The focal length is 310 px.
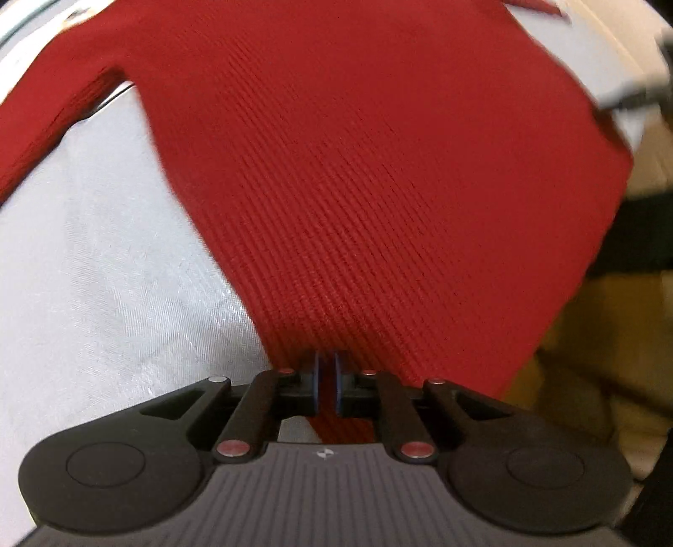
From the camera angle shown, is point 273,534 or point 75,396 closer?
point 273,534

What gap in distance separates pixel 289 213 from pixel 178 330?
90mm

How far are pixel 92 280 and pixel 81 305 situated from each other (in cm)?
1.8

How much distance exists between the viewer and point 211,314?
165 mm

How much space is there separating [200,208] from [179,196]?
19mm

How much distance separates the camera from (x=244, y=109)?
6.61 inches

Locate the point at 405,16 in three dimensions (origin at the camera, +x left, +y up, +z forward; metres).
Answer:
(-0.074, 0.258, 0.218)

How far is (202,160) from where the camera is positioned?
0.168 m

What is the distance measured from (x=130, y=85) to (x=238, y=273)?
193 millimetres

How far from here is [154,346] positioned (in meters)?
0.158

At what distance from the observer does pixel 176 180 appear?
17.2 cm

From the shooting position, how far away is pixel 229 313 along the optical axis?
16.6 cm

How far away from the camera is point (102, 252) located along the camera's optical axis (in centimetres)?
16.1

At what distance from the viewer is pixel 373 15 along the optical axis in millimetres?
208

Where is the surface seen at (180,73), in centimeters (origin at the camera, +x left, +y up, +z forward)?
(10.7, 14.9, 17.0)

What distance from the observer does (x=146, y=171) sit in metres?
0.173

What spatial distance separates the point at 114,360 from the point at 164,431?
5.09 inches

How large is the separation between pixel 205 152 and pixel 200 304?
0.090 meters

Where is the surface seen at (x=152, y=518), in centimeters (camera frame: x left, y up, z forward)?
(3.0, -4.0, 3.5)

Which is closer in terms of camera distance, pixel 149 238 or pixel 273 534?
pixel 273 534

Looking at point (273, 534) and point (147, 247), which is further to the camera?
point (147, 247)
